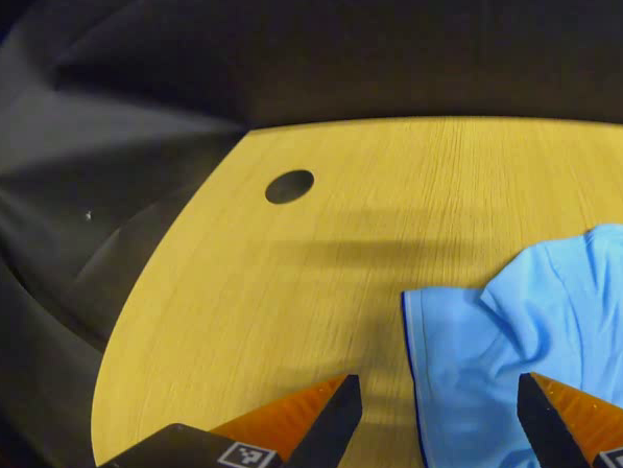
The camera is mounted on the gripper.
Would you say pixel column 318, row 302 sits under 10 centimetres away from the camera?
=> No.
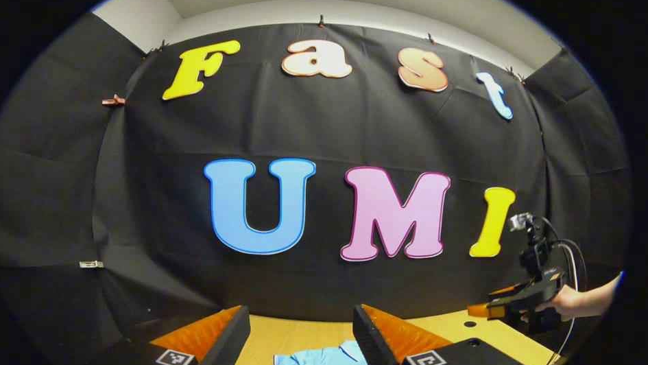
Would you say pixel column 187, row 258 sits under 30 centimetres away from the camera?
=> No.
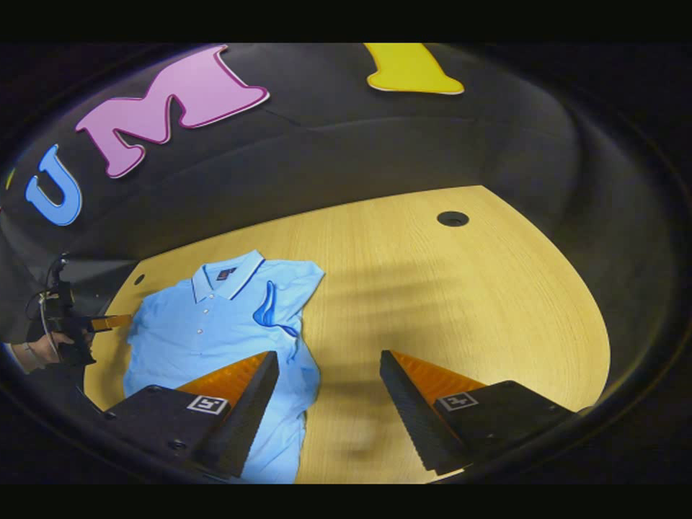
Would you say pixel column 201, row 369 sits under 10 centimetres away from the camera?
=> No.
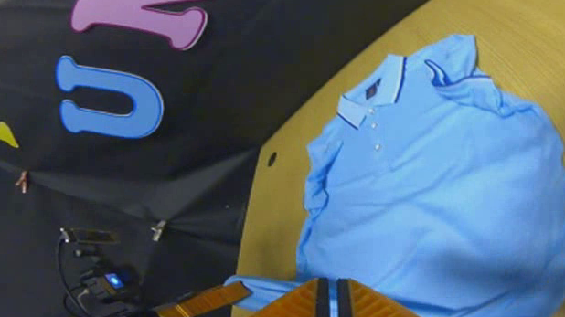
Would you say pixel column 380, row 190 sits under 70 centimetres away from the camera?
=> Yes.
